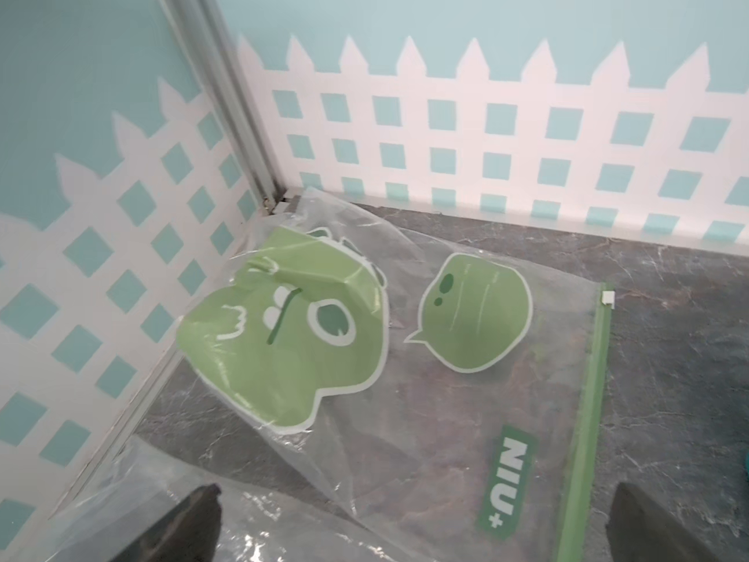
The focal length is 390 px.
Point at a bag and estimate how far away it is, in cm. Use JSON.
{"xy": [405, 355], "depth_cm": 33.8}
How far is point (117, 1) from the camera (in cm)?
31.6
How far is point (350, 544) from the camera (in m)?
0.26
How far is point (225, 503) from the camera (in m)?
0.28
